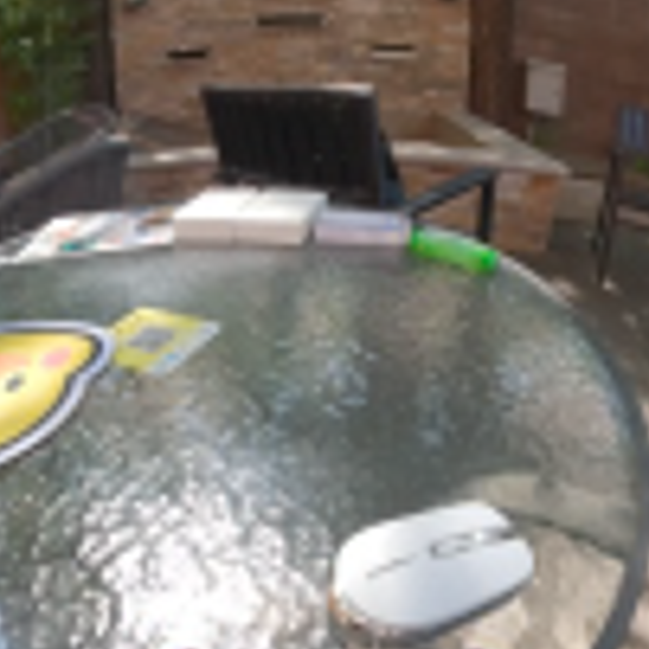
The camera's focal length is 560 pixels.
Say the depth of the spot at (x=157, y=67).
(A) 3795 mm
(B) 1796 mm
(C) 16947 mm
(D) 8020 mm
(A)
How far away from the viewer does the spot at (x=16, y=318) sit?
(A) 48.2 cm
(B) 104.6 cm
(A)
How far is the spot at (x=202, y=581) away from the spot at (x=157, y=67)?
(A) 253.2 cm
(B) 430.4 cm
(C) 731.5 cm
(B)
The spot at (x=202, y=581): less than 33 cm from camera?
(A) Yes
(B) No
(A)
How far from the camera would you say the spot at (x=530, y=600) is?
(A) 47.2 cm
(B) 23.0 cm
(B)
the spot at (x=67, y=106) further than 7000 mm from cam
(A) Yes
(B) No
(B)
